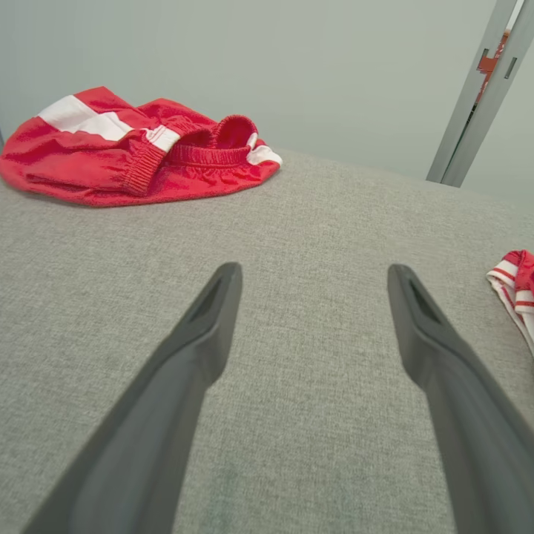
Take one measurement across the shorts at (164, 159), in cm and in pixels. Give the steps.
Actual size: about 25.6 cm
Opposite edges: (16, 130), (265, 180)
Size in the image = sqrt((265 - 16)^2 + (180 - 130)^2) = 254 px
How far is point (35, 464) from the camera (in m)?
0.144
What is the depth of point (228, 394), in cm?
17.9
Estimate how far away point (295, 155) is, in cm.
43.1
